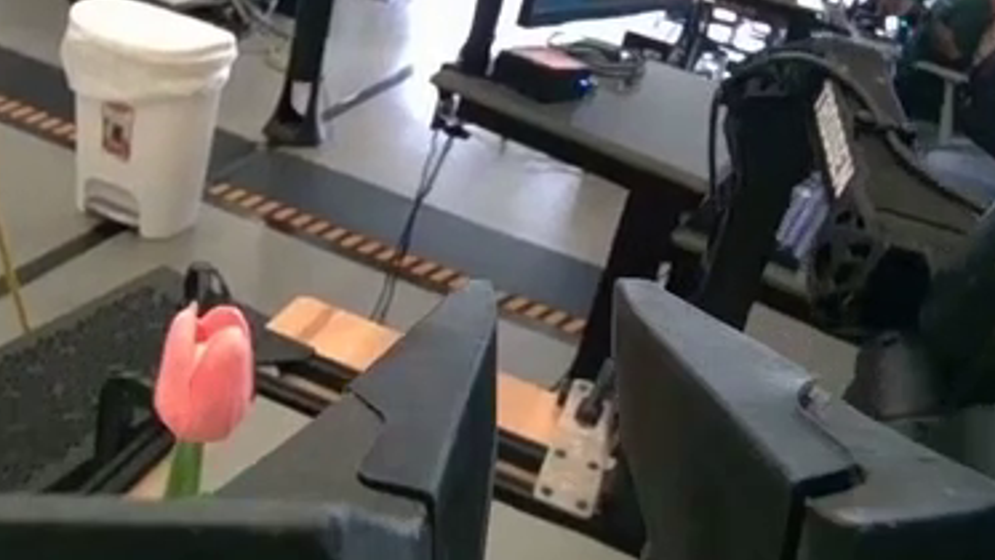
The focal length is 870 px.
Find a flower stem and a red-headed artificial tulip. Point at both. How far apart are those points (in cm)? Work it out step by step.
Flower stem: pixel (188, 452), depth ≈ 30.2 cm
Red-headed artificial tulip: pixel (206, 380), depth ≈ 27.5 cm
Gap across the image ≈ 3.5 cm
Depth gap = 30.2 - 27.5 = 2.7 cm
Straight-line distance = √(gap across the image² + depth gap²) = √(3.5² + 2.7²) = 4.4 cm
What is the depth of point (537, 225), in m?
3.21
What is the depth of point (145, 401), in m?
0.69
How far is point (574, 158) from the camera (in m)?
1.22
